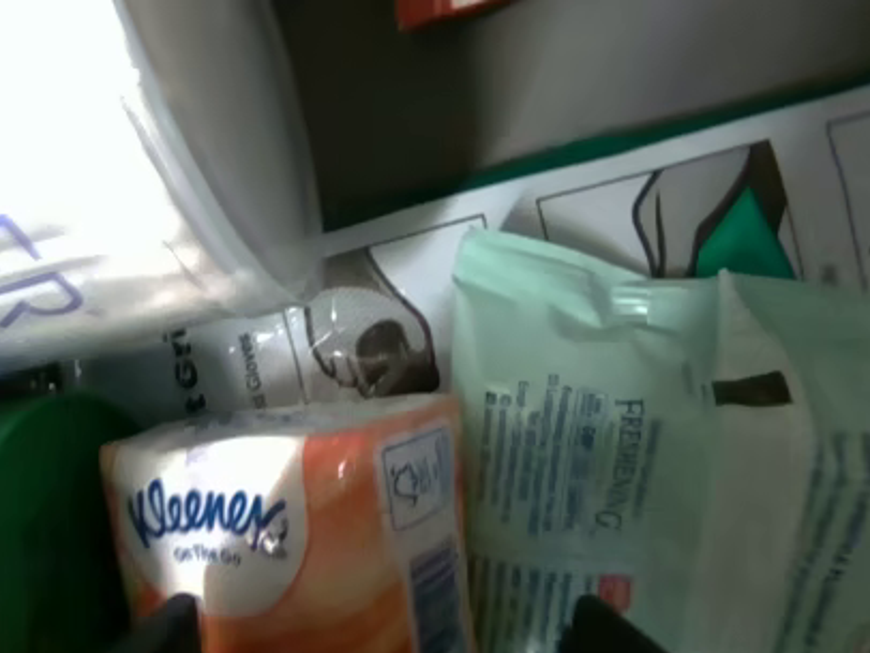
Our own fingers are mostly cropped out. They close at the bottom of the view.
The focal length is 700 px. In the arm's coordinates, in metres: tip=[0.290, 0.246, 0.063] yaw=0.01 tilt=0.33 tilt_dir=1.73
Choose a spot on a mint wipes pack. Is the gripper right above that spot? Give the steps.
Mint wipes pack: pixel (746, 431)
Spot straight below the gripper: (370, 632)
Error right in the image ≈ 0.051 m
Error up in the image ≈ 0.027 m
Image right, in the arm's axes = (cos(yaw), sin(yaw)) = (cos(0.01), sin(0.01)) = (1.000, 0.010)
Image up, in the arm's axes = (-sin(yaw), cos(yaw)) = (-0.010, 1.000)
Move = error right × image right + error up × image up = 0.051 × (1.000, 0.010) + 0.027 × (-0.010, 1.000) = (0.051, 0.028) m
New position = tip + move = (0.290, 0.246) + (0.051, 0.028) = (0.341, 0.274) m
Distance to move = √(0.051² + 0.028²) = 0.058 m
Lined up (within 0.02 m)? 0.058 ≥ 0.02, so no
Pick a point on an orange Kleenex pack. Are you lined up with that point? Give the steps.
Orange Kleenex pack: pixel (290, 517)
Spot straight below the gripper: (370, 632)
Error right in the image ≈ -0.009 m
Error up in the image ≈ 0.020 m
Image right, in the arm's axes = (cos(yaw), sin(yaw)) = (cos(0.01), sin(0.01)) = (1.000, 0.010)
Image up, in the arm's axes = (-sin(yaw), cos(yaw)) = (-0.010, 1.000)
Move = error right × image right + error up × image up = -0.009 × (1.000, 0.010) + 0.020 × (-0.010, 1.000) = (-0.009, 0.020) m
New position = tip + move = (0.290, 0.246) + (-0.009, 0.020) = (0.281, 0.266) m
Distance to move = √((-0.009)² + 0.020²) = 0.022 m
Lined up (within 0.02 m)? 0.022 ≥ 0.02, so no
